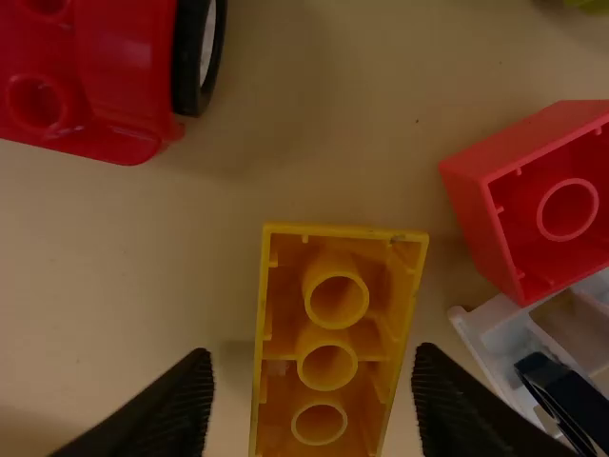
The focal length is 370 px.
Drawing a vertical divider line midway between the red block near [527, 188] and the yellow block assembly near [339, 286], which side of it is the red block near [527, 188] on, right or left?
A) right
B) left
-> A
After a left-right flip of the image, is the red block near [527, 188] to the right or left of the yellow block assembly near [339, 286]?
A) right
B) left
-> B
